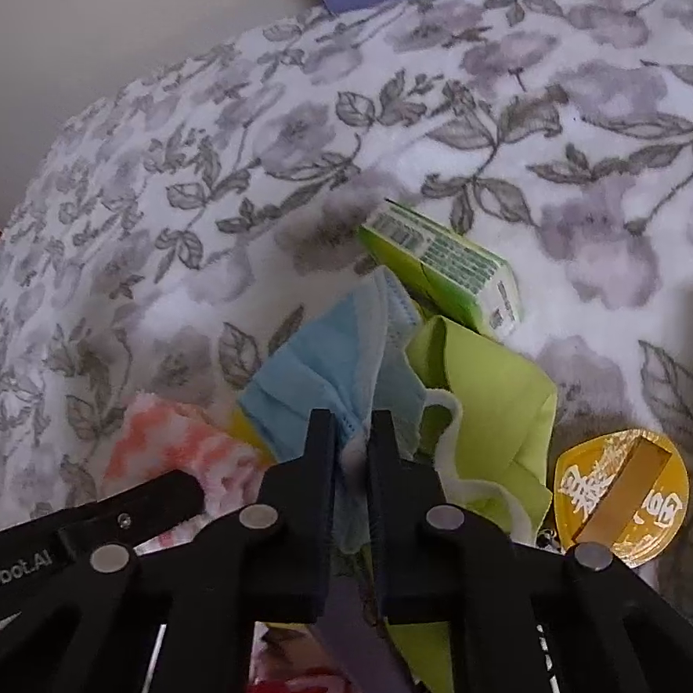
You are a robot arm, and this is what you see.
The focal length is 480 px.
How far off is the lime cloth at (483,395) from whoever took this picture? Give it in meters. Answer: 0.149
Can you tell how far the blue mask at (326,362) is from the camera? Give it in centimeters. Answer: 17.0
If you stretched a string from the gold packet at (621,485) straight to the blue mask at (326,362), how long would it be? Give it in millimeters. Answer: 115
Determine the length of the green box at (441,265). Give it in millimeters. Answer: 76
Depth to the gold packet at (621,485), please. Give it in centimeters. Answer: 13.7
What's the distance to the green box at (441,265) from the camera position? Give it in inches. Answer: 6.9
